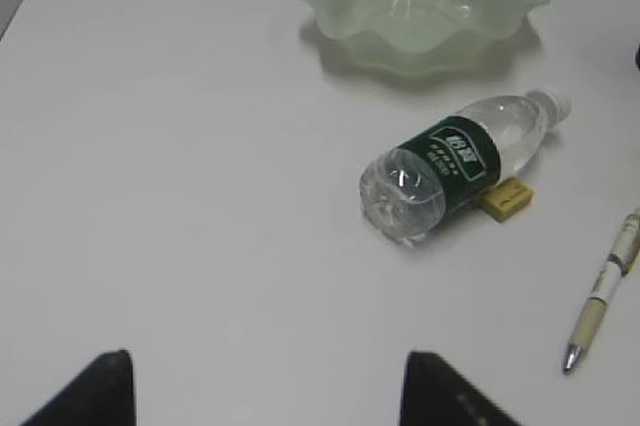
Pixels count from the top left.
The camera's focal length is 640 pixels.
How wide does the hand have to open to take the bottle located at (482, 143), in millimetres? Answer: 52 mm
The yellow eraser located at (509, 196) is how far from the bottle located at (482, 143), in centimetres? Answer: 4.9 cm
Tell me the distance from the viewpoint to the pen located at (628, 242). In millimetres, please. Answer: 423 mm
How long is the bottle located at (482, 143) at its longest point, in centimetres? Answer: 17.2 cm
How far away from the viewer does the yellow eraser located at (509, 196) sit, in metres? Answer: 0.452 m
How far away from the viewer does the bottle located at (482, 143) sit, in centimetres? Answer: 42.8 cm
